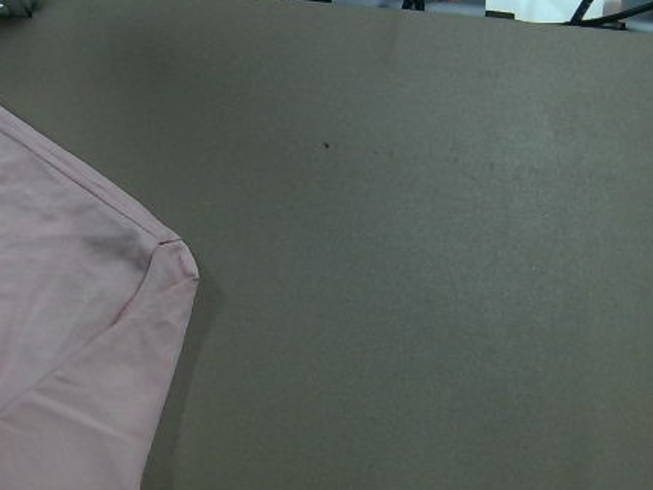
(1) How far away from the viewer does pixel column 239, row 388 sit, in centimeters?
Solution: Roughly 29.5 cm
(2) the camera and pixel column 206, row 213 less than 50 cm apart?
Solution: Yes
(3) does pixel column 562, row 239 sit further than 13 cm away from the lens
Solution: Yes
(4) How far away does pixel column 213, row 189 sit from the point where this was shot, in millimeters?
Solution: Roughly 327 mm
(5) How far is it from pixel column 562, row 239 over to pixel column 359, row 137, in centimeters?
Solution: Roughly 10.2 cm
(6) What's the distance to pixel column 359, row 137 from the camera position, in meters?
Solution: Roughly 0.335 m
